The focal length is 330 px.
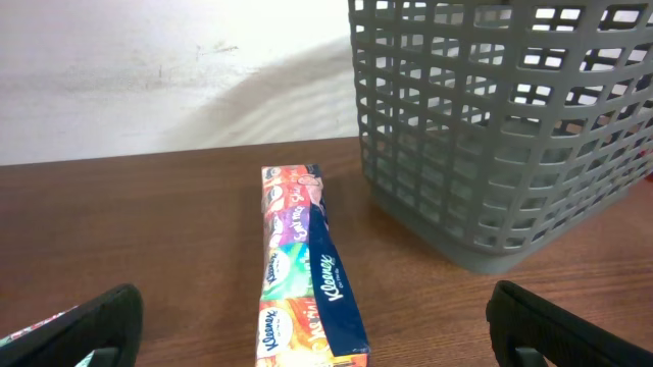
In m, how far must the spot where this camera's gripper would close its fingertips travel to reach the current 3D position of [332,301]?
0.153

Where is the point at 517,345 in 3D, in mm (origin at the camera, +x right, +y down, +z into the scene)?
(47, 40, 82)

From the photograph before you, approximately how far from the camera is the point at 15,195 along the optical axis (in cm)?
47.9

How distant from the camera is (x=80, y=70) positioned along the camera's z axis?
511mm

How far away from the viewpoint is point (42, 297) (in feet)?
1.042

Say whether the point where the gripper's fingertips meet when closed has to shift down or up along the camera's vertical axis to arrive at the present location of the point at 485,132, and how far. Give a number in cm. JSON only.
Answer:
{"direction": "up", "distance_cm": 7.3}

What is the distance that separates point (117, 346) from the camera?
6.9cm

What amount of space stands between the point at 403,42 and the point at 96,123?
52.9 centimetres

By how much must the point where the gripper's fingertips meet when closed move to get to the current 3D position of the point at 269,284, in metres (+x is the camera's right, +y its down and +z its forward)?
(-0.043, 0.044, 0.160)

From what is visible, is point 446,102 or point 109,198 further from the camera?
point 109,198

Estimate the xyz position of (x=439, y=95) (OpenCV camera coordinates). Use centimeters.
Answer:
(9.1, -7.3, 27.0)

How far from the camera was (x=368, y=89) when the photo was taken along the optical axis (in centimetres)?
34.7

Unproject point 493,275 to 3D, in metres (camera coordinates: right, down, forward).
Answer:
(0.168, 0.093, 0.334)

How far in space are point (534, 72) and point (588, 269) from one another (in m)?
0.253

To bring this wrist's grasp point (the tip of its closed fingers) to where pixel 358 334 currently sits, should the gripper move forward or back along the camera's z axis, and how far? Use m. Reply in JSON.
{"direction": "forward", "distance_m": 0.125}

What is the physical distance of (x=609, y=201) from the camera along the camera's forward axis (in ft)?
1.330

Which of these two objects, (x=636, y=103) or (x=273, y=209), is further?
(x=273, y=209)

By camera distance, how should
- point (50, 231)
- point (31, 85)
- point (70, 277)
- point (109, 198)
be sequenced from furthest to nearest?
point (31, 85), point (109, 198), point (50, 231), point (70, 277)

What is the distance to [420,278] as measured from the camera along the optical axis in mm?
333

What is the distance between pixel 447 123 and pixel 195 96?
44.2 cm

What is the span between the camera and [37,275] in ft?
1.125

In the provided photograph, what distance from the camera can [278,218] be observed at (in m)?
0.325

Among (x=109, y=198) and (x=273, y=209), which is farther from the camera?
(x=109, y=198)

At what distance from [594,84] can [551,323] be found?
20.0 cm

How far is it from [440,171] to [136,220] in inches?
14.71

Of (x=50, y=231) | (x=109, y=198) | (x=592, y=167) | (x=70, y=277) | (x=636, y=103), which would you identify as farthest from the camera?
(x=109, y=198)

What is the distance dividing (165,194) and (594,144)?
49.4cm
